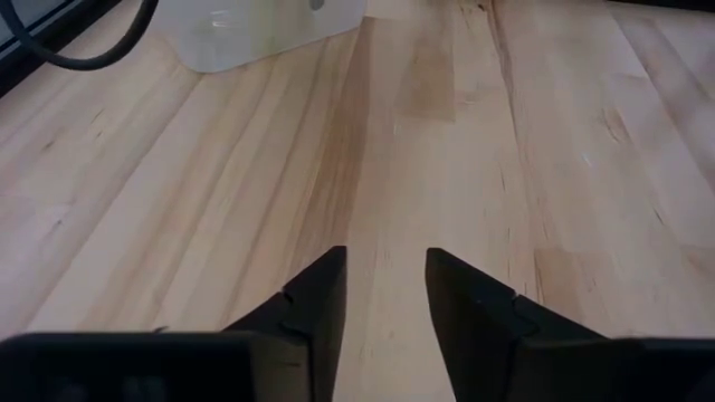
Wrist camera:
* **sensor-to-spot at [646, 348] distance (meters):** 0.035
* **more distant: the spot at [288, 270] or the spot at [172, 51]:** spot at [172, 51]
* **range offset the spot at [687, 39] behind the spot at [149, 35] (meters):** 0.056
* **lens-to-spot at [234, 28] distance (meters):** 0.284
